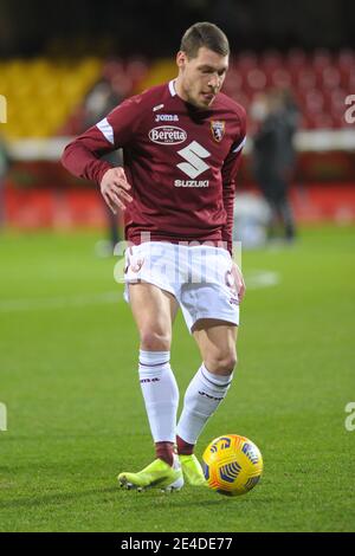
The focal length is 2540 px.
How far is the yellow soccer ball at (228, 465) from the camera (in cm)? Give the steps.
Endpoints: (232, 434), (232, 496)
True size: about 29.1 cm
Apparent size = 496 - 434 = 62 px
Distance = focal length * true size / apparent size = 2540 * 29.1 / 62 = 1192.2 cm
